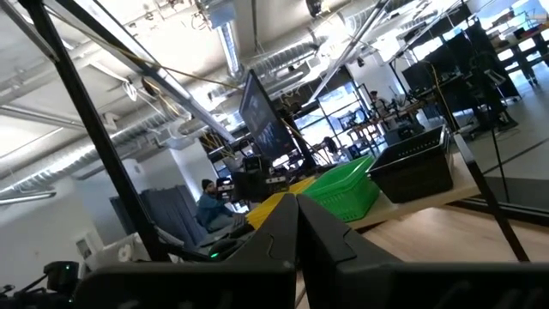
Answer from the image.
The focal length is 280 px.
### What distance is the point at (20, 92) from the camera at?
Close to 256.8 centimetres.

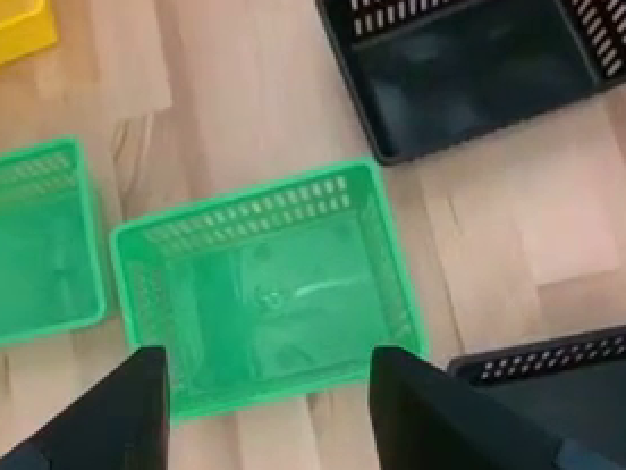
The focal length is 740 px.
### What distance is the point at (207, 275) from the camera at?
Close to 44.7 centimetres.

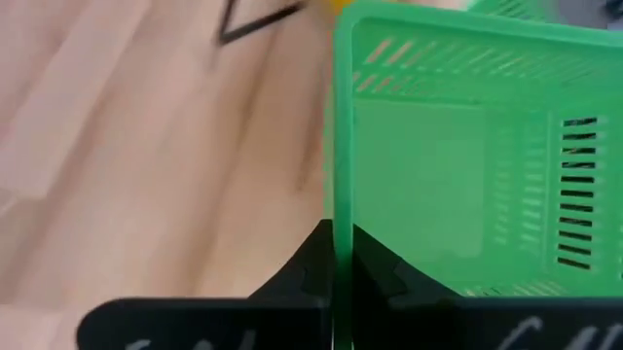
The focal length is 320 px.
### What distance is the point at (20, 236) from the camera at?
Close to 24.3 centimetres.

